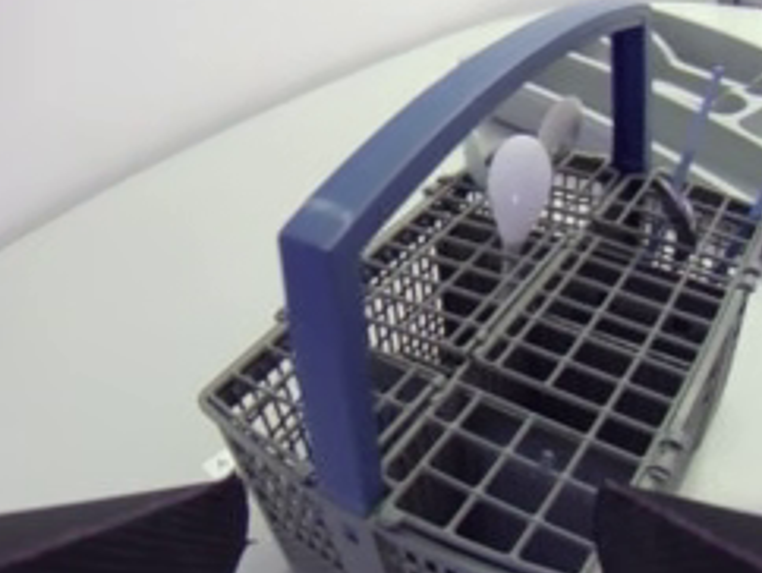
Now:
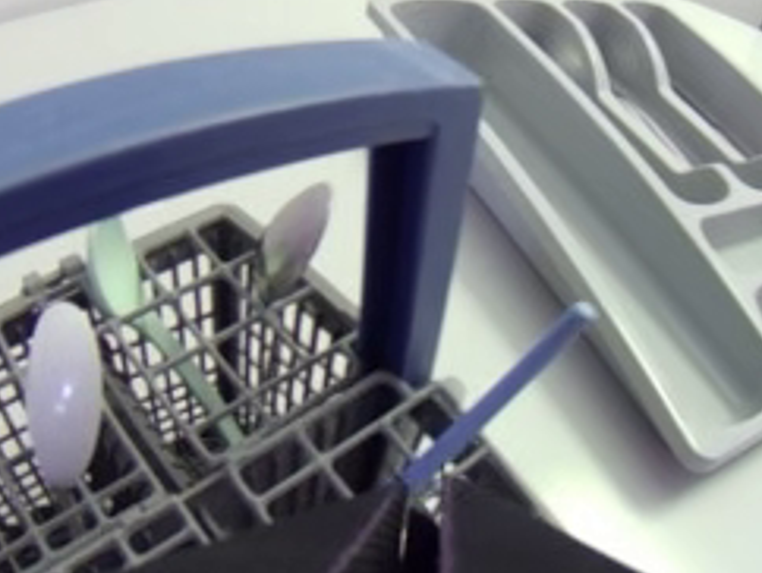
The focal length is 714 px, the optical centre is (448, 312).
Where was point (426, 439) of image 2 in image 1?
[674, 183]
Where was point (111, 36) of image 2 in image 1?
[268, 139]
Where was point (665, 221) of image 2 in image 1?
[715, 128]
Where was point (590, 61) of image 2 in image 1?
hidden
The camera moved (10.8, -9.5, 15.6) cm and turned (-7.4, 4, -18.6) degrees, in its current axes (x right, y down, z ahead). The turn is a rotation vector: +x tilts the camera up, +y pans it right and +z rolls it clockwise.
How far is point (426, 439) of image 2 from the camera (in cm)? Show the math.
Same point in image 1: (674, 183)
Lens distortion: too large to triangulate
Estimated depth ≈ 16.0 cm
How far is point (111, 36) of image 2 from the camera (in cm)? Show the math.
Same point in image 1: (268, 139)
Lens distortion: too large to triangulate
Estimated depth ≈ 45.7 cm
